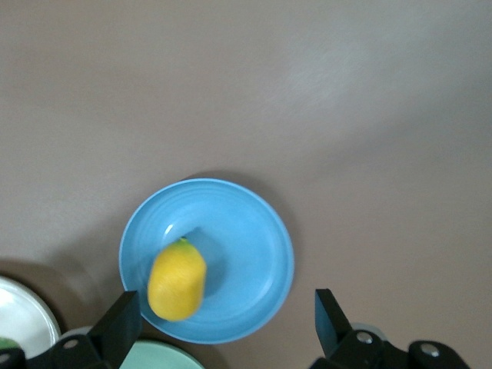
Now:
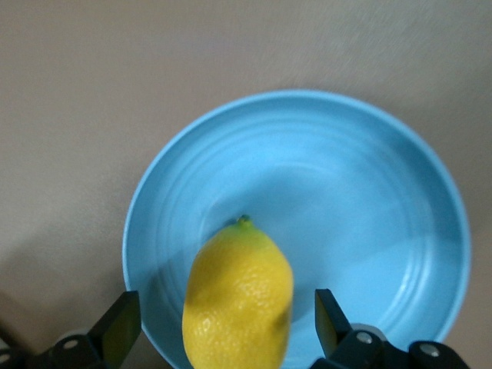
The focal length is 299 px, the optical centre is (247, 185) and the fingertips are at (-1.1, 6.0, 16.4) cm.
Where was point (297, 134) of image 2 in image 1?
[213, 197]
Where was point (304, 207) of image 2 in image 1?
[215, 236]
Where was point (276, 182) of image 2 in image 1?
[202, 221]
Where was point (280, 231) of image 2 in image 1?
[202, 246]
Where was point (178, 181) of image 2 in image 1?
[152, 216]
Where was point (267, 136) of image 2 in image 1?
[199, 196]
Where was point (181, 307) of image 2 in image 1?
[147, 282]
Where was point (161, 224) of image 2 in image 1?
[140, 239]
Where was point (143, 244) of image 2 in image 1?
[130, 249]
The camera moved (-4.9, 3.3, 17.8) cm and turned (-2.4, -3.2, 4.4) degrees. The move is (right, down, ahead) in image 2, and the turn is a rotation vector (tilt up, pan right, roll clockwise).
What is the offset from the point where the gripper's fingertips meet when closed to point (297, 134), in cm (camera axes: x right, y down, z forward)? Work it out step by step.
Match in image 1: (213, 197)
Lens distortion: small
Corrected for the turn = (213, 197) rotated by (2.4, 3.2, -4.4) degrees = (230, 186)
Shift in x = 230 - 297 = -67 px
Pixels from centre = 230 - 247 = -17 px
Depth = (focal length × move right - pixels from centre × move ahead) / shift = (299 × (-4.9) - (-17) × 17.8) / (-67) = (-1465.1 - (-302.6)) / (-67) = -1162.5 / (-67) = 17.4 cm
Right of the camera = (x - centre x) × depth / focal length = (297 - 247) × 17.4 / 299 = 2.9 cm
Down from the camera = (y - centre y) × depth / focal length = (134 - 185) × 17.4 / 299 = -3.0 cm
Offset = (right, down, depth) - fingertips = (2.9, -3.0, 17.4) - (-1.1, 6.0, 16.4) = (4.0, -9.0, 1.0) cm
Would the fingertips close on that exact spot? no
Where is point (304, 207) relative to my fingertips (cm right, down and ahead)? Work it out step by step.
Match in image 1: (215, 236)
Lens distortion: small
Corrected for the turn = (215, 236) rotated by (2.4, 3.2, -4.4) degrees = (235, 225)
Shift in x = 235 - 304 = -69 px
Pixels from centre = 235 - 247 = -12 px
Depth = (focal length × move right - pixels from centre × move ahead) / shift = (299 × (-4.9) - (-12) × 17.8) / (-69) = (-1465.1 - (-213.6)) / (-69) = -1251.5 / (-69) = 18.1 cm
Right of the camera = (x - centre x) × depth / focal length = (304 - 247) × 18.1 / 299 = 3.5 cm
Down from the camera = (y - centre y) × depth / focal length = (207 - 185) × 18.1 / 299 = 1.3 cm
Offset = (right, down, depth) - fingertips = (3.5, 1.3, 18.1) - (-1.1, 6.0, 16.4) = (4.6, -4.7, 1.7) cm
Would the fingertips close on that exact spot? no
